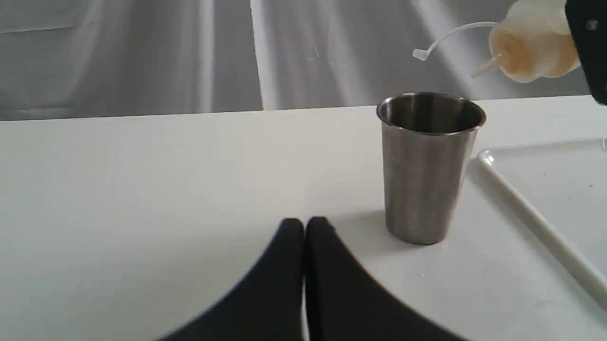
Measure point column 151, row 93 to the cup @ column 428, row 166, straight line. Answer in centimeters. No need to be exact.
The direct distance between point column 151, row 93 and the cup @ column 428, row 166 works out to 60 centimeters.
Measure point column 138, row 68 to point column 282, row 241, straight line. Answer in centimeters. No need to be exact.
The direct distance between point column 138, row 68 and point column 282, row 241 works out to 75 centimeters.
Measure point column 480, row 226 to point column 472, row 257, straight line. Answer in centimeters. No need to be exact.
The direct distance between point column 480, row 226 and point column 472, row 257 works out to 4 centimeters.
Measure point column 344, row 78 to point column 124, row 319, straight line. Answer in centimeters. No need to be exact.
The direct distance between point column 344, row 78 and point column 124, row 319 works out to 59 centimeters.
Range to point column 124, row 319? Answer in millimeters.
From the viewpoint of this photo, point column 124, row 319 is 318 millimeters away.
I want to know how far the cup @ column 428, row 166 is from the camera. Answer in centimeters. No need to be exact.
Looking through the camera, the cup @ column 428, row 166 is about 33 centimeters away.
